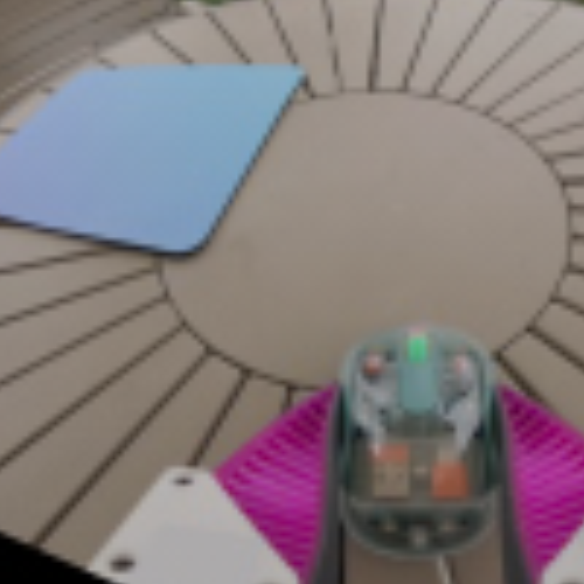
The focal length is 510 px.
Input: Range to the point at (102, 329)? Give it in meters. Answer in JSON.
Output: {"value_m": 0.263}
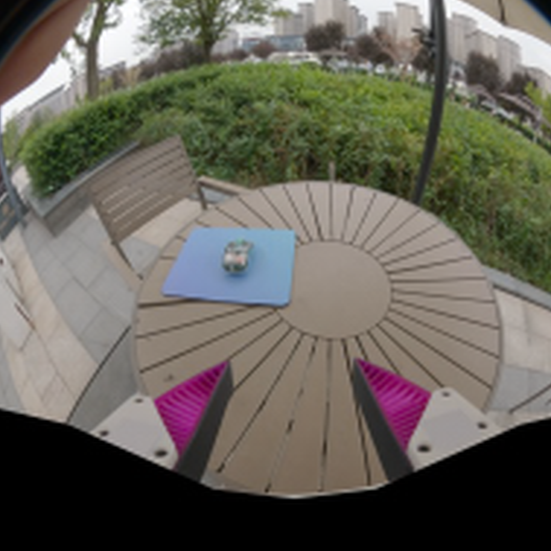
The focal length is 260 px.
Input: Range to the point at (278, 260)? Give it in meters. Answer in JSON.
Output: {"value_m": 0.529}
